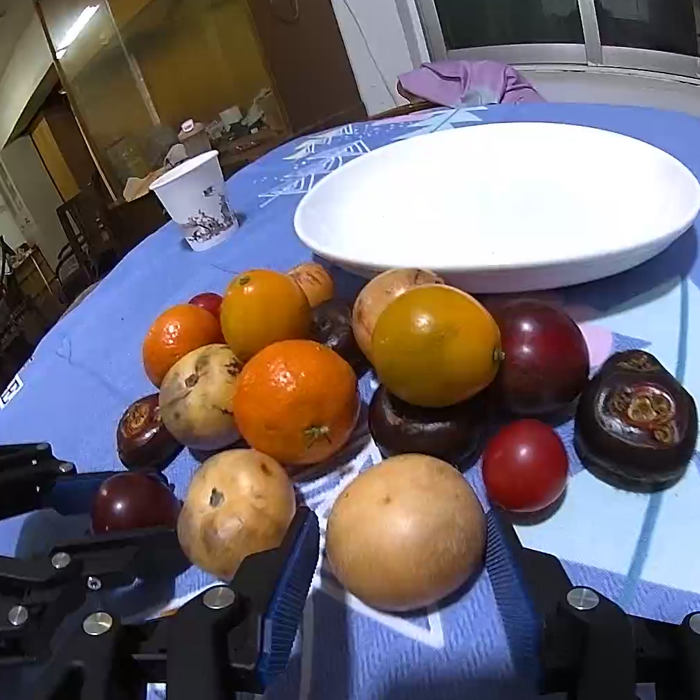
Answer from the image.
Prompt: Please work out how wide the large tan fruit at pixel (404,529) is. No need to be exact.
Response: It measures about 4 centimeters.

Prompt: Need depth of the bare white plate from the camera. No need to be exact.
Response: The depth is 25 centimeters.

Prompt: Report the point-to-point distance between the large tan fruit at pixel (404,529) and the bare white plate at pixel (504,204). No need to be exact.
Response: About 23 centimeters, straight-line.

